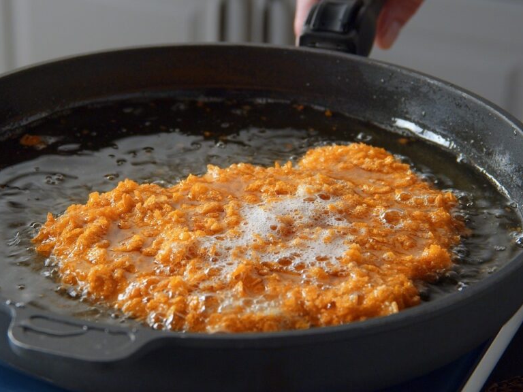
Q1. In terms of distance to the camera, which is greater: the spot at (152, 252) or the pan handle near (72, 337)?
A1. the spot at (152, 252)

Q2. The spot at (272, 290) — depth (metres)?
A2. 0.598 m

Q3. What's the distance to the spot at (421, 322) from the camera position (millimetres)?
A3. 524 mm

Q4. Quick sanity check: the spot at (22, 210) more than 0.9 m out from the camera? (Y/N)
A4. N

